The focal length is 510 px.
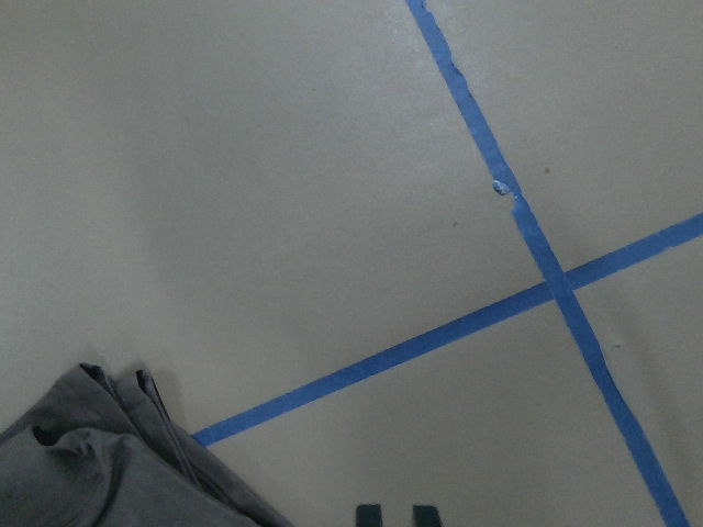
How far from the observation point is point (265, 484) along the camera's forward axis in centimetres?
28.3

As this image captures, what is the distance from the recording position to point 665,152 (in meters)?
0.26

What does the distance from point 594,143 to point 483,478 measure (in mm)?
183

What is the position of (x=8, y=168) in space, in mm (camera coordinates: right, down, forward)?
(-237, -64, 348)

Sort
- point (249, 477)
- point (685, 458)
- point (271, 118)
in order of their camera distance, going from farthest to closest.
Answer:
1. point (271, 118)
2. point (249, 477)
3. point (685, 458)

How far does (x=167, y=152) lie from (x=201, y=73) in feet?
0.18

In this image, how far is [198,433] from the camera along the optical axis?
29.5 centimetres

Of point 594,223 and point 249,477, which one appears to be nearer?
point 594,223

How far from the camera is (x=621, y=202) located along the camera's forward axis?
26.0cm

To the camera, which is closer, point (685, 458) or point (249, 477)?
point (685, 458)

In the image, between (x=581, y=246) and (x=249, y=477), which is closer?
(x=581, y=246)

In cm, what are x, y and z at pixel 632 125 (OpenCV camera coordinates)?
(14.5, -7.1, 26.3)

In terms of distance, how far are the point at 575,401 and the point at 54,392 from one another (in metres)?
0.30

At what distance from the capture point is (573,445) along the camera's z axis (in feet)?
0.83

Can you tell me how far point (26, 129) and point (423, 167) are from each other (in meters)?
0.27

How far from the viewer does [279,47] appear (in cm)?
31.3

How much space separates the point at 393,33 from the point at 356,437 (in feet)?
0.76

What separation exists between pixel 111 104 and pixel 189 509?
10.18 inches

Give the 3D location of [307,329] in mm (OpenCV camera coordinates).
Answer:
(-26, 39, 288)

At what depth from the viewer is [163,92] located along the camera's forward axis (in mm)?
328

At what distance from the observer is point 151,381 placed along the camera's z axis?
30.4 cm

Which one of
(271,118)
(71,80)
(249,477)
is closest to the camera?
(249,477)

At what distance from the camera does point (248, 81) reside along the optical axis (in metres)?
0.32
